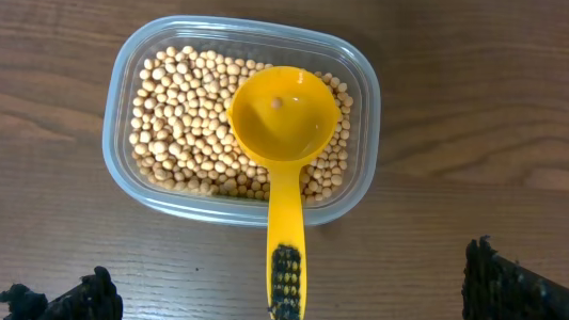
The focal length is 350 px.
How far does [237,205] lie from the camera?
0.667 ft

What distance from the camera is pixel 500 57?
0.301m

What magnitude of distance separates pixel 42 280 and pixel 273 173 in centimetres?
19.8

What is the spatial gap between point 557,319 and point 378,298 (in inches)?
8.86

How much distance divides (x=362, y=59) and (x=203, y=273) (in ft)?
0.628

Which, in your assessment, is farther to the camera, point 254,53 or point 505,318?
point 254,53

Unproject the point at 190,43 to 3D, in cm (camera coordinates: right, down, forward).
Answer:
(-6.0, -7.5, 22.1)

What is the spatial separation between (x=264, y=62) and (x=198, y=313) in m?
0.191

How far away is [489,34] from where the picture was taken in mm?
303

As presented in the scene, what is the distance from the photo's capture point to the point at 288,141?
0.737ft

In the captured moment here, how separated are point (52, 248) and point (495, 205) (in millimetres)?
352

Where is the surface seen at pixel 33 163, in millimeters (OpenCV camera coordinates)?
(-193, 3, 261)

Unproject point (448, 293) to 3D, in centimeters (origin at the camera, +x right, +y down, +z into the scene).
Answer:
(13.1, 10.7, 27.5)

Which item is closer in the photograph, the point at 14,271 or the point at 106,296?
the point at 106,296

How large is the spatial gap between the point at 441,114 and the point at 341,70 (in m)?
0.117

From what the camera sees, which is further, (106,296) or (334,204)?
(334,204)

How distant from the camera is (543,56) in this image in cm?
30.4

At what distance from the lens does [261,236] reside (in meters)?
0.269

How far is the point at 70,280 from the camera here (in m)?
0.254

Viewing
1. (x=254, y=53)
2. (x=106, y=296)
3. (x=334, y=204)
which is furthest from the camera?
(x=254, y=53)

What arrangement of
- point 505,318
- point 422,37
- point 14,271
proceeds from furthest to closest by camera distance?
point 422,37 > point 14,271 > point 505,318

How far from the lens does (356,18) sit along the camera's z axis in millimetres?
295

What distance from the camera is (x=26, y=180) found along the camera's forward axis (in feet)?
0.849
